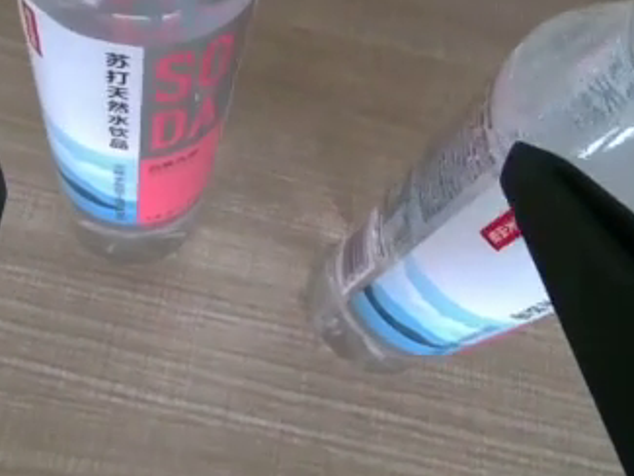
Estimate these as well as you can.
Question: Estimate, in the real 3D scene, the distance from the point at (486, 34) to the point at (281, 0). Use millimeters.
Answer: 113 millimeters

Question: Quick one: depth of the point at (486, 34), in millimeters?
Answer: 360 millimeters

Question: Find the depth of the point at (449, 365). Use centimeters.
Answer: 28.4 centimeters

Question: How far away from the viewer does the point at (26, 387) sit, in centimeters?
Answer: 23.3 centimeters

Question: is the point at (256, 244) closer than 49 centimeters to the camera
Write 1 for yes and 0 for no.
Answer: 1

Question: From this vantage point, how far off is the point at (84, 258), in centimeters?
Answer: 25.6 centimeters

